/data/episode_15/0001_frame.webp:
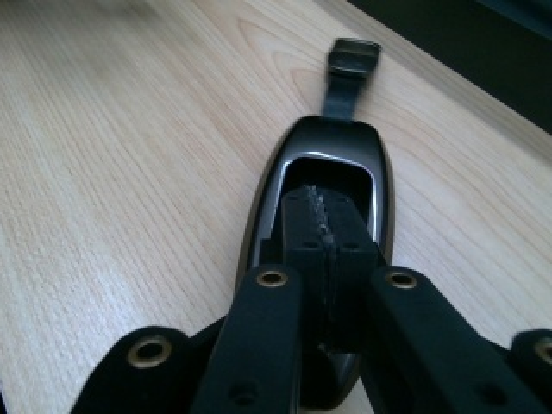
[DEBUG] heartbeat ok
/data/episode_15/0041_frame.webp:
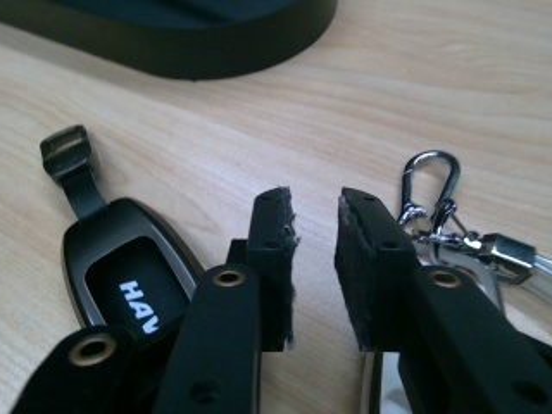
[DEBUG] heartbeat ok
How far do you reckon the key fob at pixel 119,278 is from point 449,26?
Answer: 216 millimetres
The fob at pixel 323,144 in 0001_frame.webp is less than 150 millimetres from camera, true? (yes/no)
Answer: yes
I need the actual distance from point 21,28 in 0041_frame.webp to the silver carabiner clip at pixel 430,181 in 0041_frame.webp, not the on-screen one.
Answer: 248 millimetres
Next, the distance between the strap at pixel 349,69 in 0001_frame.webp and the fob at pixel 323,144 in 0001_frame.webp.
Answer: 47 millimetres
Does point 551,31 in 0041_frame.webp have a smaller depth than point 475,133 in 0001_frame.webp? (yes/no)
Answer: no
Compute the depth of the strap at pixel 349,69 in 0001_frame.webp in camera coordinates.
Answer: 134 millimetres
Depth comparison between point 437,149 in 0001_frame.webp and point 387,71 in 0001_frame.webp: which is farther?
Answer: point 387,71 in 0001_frame.webp
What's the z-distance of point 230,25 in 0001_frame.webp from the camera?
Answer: 181 millimetres
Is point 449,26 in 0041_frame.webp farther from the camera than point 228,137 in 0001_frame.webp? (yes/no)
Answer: yes
